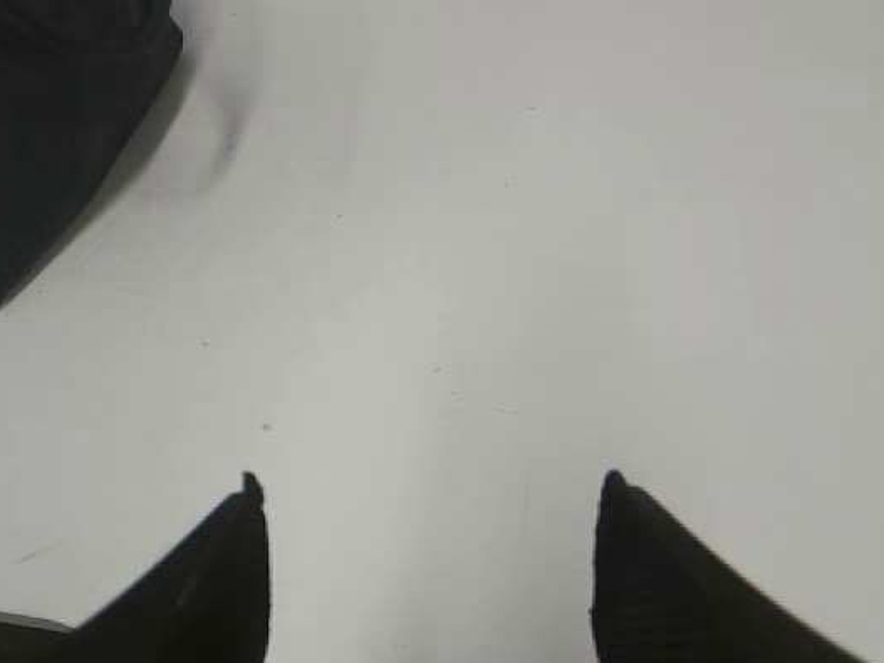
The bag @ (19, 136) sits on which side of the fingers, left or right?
left

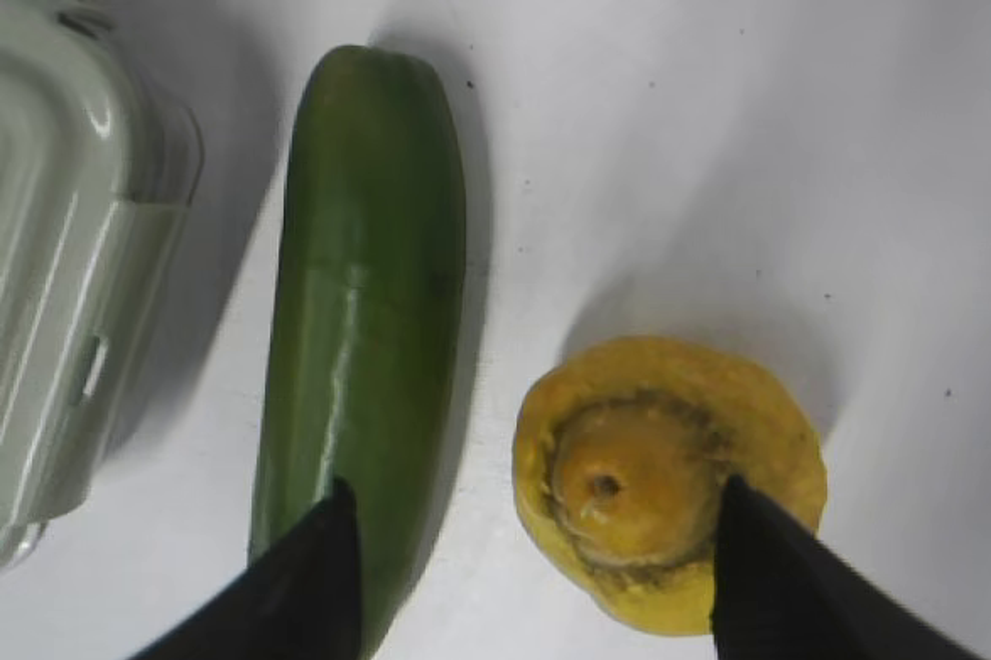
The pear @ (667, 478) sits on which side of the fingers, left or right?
right

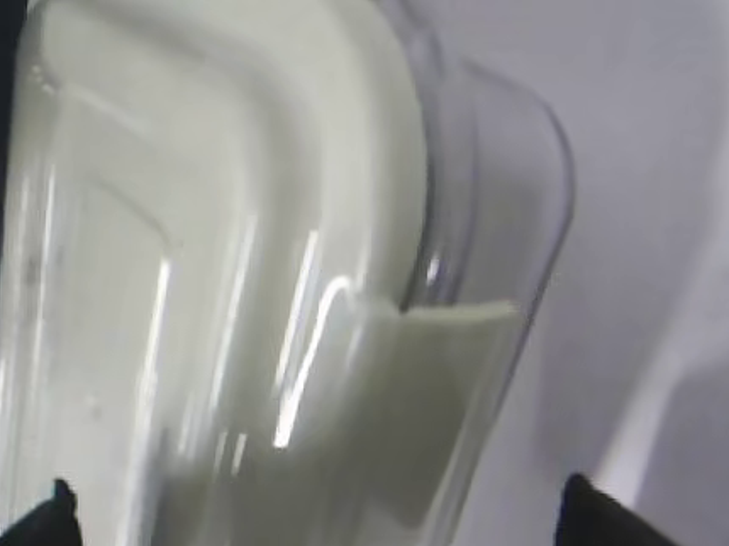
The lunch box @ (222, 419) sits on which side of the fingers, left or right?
left

